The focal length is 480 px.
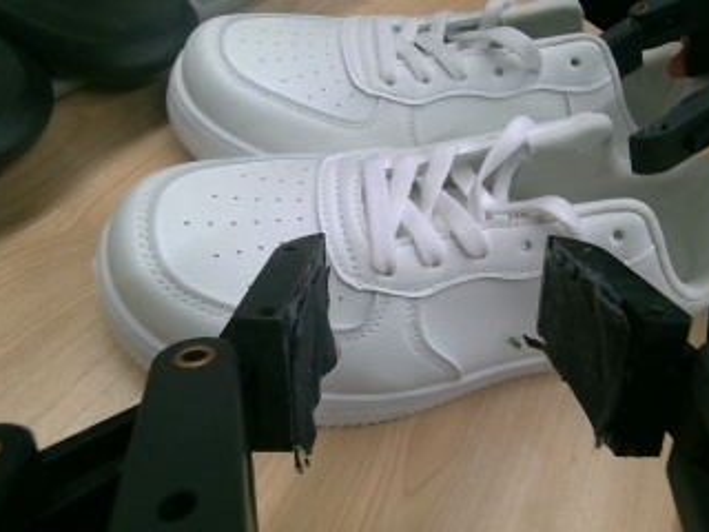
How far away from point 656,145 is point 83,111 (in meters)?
0.25

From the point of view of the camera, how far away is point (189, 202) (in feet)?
0.54

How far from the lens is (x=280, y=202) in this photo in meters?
0.17

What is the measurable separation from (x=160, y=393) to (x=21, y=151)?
17.2cm

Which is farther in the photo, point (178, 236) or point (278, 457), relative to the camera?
point (278, 457)

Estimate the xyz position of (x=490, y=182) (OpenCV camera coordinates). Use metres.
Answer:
(0.051, -0.031, 0.176)

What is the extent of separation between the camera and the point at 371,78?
0.21m

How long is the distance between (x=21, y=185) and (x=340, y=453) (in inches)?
6.90

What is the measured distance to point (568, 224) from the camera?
0.526ft

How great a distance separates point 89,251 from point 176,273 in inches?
2.81

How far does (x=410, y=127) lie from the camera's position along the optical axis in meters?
0.21

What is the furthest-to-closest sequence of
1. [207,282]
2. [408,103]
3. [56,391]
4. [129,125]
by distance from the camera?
[129,125] → [408,103] → [56,391] → [207,282]

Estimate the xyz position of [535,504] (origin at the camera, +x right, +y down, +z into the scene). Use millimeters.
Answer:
(78, 103, 201)

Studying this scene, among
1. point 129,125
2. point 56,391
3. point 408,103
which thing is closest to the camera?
point 56,391

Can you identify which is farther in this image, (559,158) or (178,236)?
(559,158)

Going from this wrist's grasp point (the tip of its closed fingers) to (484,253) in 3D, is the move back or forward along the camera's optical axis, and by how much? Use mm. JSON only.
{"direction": "forward", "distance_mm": 54}

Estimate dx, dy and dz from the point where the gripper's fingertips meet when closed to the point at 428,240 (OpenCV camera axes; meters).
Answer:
(0.008, -0.011, 0.052)

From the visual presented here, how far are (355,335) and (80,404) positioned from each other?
0.10 metres

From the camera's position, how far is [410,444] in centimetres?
20.1

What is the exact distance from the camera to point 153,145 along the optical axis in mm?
243

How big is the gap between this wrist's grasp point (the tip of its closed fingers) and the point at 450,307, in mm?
63

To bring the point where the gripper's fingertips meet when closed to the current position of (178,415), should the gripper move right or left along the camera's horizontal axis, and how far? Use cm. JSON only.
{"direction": "left", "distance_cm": 4.0}

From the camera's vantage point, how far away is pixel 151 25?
0.755ft

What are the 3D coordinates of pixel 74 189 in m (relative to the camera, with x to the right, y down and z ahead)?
(-0.122, -0.034, 0.219)

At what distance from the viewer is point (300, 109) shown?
20.7 cm

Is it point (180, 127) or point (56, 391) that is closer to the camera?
point (56, 391)

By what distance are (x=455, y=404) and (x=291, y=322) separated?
0.16 meters
